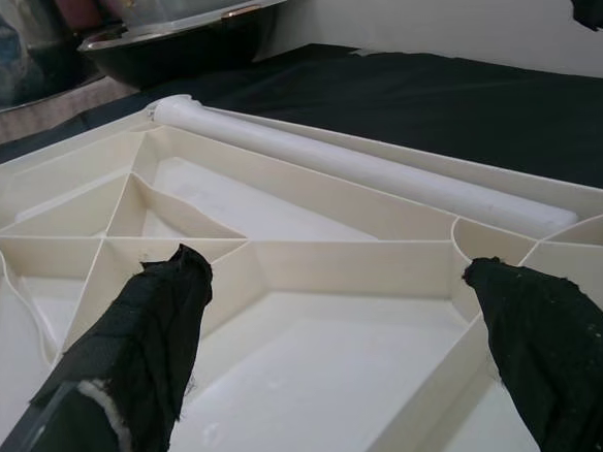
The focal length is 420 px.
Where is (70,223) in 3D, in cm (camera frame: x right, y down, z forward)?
(-16.7, -0.2, 30.9)

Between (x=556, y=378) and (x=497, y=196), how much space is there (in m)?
0.16

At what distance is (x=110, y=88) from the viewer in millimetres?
936

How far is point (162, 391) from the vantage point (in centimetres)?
7.6

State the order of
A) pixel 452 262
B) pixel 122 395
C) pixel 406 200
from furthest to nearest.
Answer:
1. pixel 406 200
2. pixel 452 262
3. pixel 122 395

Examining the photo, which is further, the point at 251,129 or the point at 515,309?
the point at 251,129

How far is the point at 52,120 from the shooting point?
904 mm

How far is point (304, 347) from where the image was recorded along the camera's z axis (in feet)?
0.60

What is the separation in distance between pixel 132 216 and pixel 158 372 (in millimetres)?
246

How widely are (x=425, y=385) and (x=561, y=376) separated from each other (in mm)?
74

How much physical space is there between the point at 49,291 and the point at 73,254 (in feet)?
0.09

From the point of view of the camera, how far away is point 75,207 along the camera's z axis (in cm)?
31.1

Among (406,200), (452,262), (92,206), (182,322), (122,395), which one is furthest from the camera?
(92,206)

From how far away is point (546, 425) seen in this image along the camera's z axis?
0.07 metres

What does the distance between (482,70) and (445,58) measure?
0.08 meters

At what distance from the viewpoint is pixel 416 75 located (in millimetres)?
498

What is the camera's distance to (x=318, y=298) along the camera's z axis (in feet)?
0.68

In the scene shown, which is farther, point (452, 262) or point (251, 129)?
point (251, 129)

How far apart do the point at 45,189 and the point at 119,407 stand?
38.4cm

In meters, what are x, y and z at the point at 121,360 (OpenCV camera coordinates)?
(-0.026, 0.020, 0.062)

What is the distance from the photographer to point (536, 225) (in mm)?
195

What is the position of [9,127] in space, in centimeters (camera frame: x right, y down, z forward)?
(-59.4, -20.1, 87.0)

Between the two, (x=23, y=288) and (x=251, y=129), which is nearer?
(x=23, y=288)
